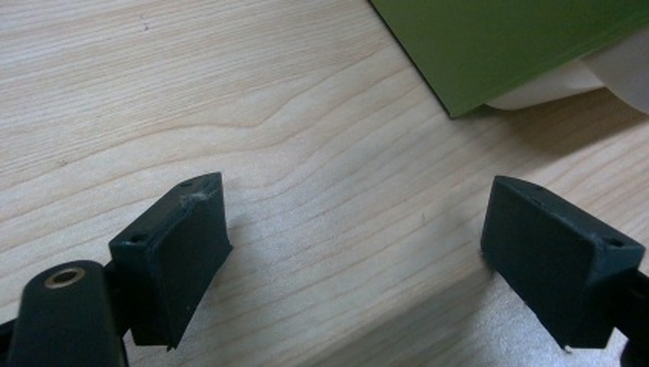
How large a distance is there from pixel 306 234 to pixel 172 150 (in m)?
0.057

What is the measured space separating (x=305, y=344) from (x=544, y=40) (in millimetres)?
98

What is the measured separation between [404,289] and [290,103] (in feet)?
0.256

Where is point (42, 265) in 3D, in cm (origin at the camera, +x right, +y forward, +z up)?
(-8.5, 9.9, -2.5)

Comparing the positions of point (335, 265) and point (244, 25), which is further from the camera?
point (244, 25)

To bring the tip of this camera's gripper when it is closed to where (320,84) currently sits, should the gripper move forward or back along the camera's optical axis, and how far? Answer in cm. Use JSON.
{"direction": "forward", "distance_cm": 1.8}

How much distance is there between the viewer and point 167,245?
64 millimetres

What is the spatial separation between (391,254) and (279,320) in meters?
0.038

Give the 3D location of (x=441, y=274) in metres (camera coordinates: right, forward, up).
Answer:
(0.035, 0.099, -0.027)

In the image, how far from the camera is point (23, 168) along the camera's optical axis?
113 millimetres

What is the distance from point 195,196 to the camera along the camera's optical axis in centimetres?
7.7

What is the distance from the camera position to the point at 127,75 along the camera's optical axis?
5.20 inches

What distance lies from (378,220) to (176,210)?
0.200 feet

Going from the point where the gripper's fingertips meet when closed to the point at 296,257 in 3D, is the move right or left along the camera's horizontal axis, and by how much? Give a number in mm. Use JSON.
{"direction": "left", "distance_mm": 18}

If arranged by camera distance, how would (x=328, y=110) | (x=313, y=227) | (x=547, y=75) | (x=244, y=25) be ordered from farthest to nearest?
(x=244, y=25) > (x=328, y=110) > (x=313, y=227) > (x=547, y=75)

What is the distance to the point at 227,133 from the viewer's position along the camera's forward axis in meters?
0.121

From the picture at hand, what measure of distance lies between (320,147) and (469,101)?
53 mm

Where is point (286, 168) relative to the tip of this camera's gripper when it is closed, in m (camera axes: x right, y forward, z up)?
(-0.023, 0.001, 0.013)

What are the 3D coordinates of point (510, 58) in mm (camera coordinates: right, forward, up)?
(50, 90, 34)

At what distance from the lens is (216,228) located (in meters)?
0.083

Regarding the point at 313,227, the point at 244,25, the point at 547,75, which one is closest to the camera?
the point at 547,75

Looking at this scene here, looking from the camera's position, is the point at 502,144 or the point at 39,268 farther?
the point at 502,144

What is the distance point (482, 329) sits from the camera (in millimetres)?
92

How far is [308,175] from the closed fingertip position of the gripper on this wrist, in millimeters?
18

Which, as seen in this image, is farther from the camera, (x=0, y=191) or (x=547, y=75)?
(x=0, y=191)

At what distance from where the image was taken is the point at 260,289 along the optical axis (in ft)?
0.319

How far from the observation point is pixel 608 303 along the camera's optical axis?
61 mm
